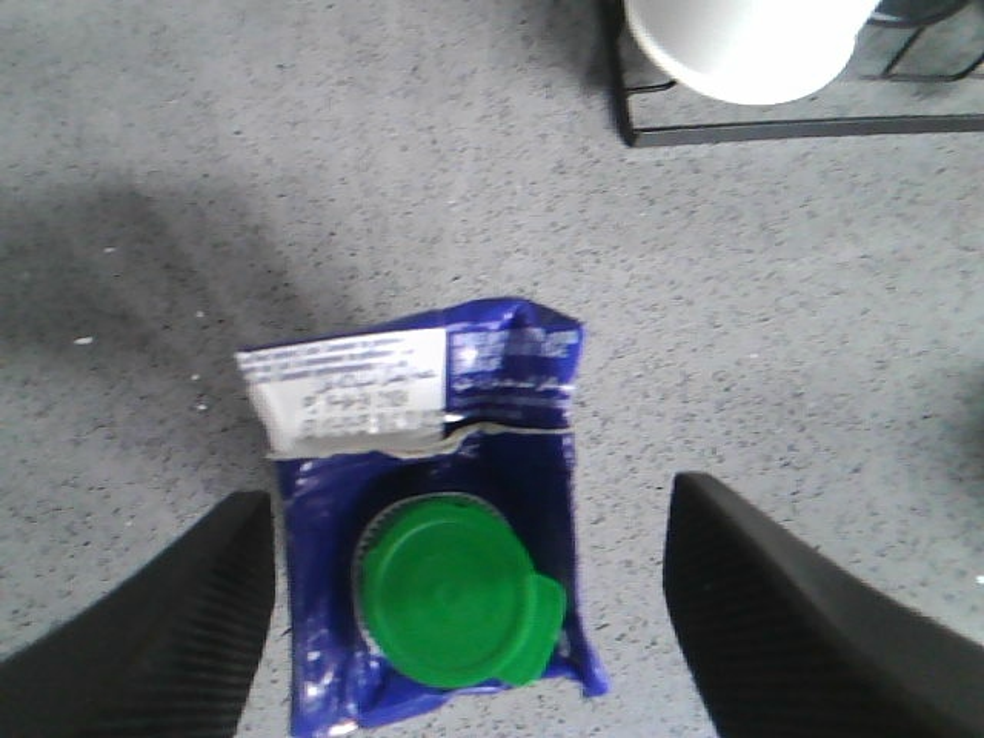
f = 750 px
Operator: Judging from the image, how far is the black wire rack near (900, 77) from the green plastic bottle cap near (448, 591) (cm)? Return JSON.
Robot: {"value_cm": 40.6}
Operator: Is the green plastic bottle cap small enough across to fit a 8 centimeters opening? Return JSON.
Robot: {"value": true}
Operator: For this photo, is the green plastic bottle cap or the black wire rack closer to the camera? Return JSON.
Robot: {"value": "green plastic bottle cap"}
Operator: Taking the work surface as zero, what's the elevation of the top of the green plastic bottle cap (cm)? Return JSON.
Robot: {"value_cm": 19.9}
